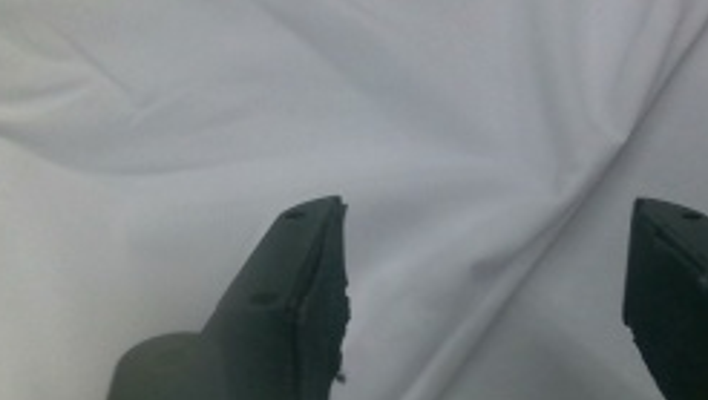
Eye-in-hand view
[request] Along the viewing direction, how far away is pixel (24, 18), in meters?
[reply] About 0.204 m.
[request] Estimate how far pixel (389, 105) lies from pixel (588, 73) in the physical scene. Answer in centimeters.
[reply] That's roughly 5.4 cm.
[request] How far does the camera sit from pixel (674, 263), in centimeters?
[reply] It's 7.8 cm away.
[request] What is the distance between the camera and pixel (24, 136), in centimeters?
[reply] The camera is 18.1 cm from pixel (24, 136).
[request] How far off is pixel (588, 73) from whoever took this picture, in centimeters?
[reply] I'd say 16.1 cm.
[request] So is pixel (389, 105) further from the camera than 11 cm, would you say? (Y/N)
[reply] Y
